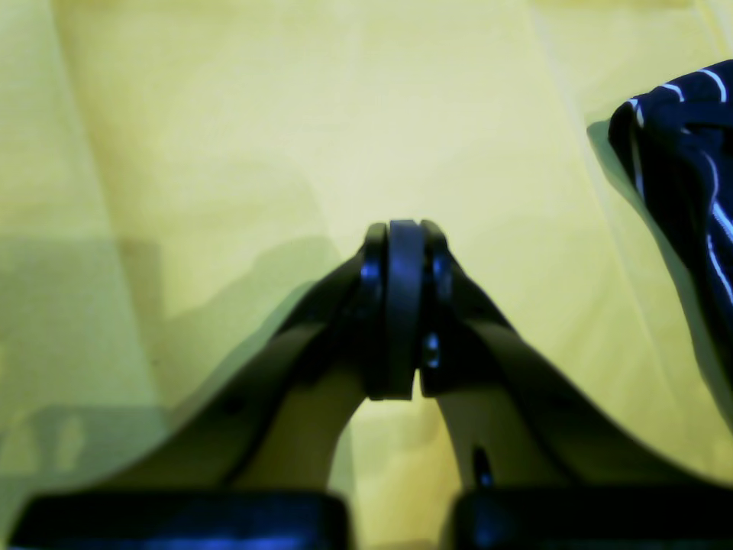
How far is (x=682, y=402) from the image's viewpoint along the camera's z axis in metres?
0.20

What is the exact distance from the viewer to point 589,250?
19.7cm

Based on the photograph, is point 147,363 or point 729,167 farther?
point 729,167

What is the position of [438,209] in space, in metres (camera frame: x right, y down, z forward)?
(0.030, -0.027, 0.171)

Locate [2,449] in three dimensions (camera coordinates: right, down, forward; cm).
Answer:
(-9.0, 4.3, 10.8)

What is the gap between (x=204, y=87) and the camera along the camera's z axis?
0.496ft

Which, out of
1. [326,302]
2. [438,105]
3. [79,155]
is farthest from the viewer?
[438,105]

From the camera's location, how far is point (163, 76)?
0.15m

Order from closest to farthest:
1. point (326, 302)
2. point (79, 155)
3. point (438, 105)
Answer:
point (326, 302) < point (79, 155) < point (438, 105)

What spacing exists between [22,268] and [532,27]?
0.25m

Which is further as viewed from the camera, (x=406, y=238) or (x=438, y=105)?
(x=438, y=105)

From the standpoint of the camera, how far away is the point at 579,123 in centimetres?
21.5

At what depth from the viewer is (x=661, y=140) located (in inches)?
8.35

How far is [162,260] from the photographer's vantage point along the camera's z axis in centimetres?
13.1

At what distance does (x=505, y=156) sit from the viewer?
0.19 metres

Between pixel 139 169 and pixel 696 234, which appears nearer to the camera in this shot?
pixel 139 169

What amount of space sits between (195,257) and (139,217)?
2.0 cm

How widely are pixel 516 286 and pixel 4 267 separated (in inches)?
6.77

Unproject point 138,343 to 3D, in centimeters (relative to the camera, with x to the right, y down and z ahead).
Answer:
(-6.4, 1.9, 12.2)

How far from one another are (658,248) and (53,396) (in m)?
0.27

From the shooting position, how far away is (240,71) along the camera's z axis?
0.16 meters

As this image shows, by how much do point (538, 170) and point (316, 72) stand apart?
0.11 m
